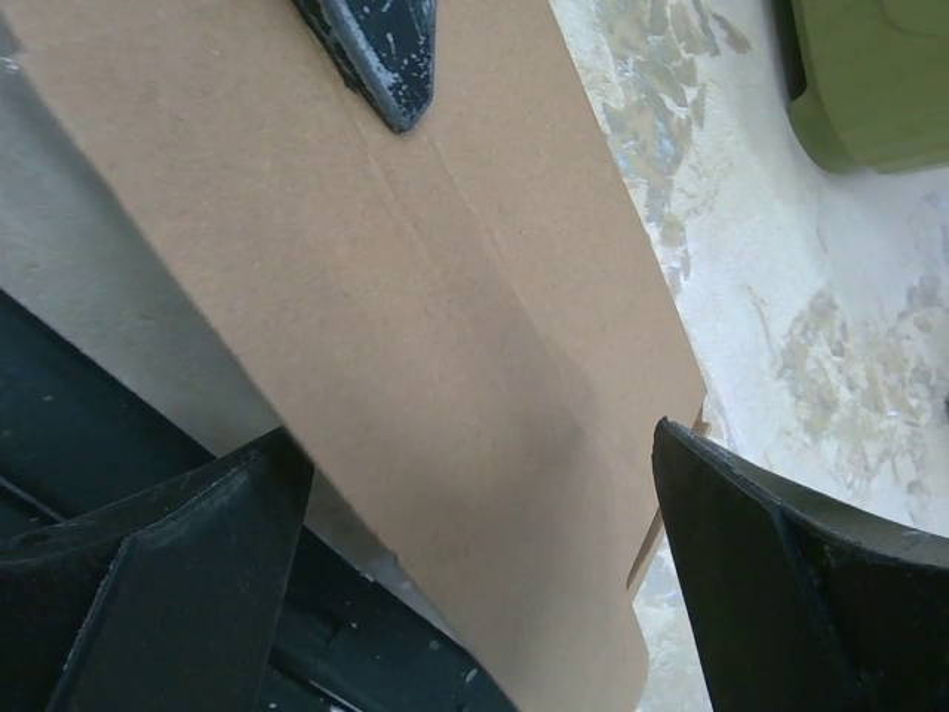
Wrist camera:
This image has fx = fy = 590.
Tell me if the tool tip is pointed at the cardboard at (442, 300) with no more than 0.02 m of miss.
No.

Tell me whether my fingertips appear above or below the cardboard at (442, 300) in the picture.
Below.

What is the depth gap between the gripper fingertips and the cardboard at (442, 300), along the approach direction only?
10 mm.

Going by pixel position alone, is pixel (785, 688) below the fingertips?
Yes.

